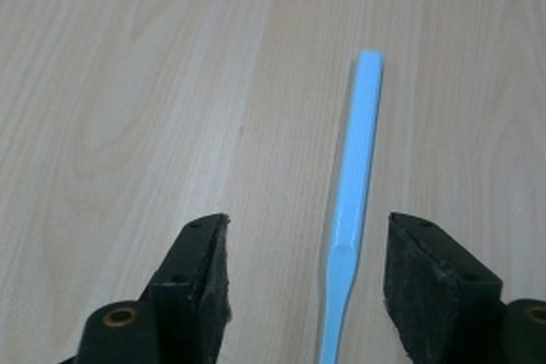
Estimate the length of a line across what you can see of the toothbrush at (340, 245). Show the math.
Physical size ≈ 1.3 cm
Opposite edges: (326, 244), (358, 248)
Size in pixels = sqrt((358 - 326)^2 + (248 - 244)^2) = 32 px
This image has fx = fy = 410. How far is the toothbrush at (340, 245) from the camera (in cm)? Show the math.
Depth = focal length * physical size / size in pixels = 410 * 1.3 / 32 = 16.7 cm
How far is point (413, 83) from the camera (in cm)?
19.9
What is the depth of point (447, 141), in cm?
18.7
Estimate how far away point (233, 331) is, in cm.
16.4
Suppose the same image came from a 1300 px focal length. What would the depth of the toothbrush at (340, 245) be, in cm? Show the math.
Depth = focal length * physical size / size in pixels = 1300 * 1.3 / 32 = 52.8 cm
